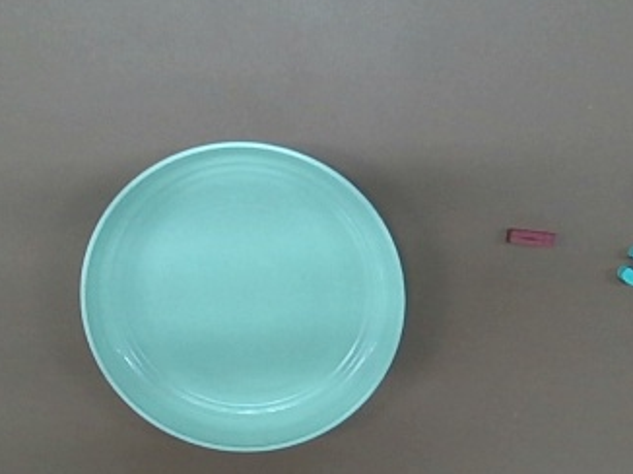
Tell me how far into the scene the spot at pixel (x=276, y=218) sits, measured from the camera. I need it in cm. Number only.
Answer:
46.4
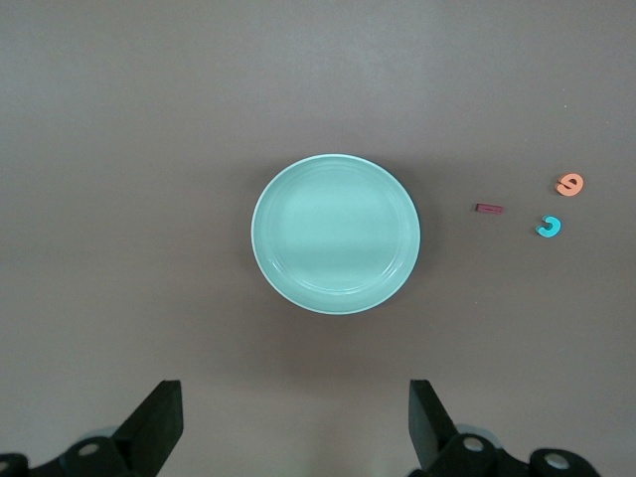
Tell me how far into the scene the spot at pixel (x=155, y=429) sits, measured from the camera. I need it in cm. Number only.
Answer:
12.6
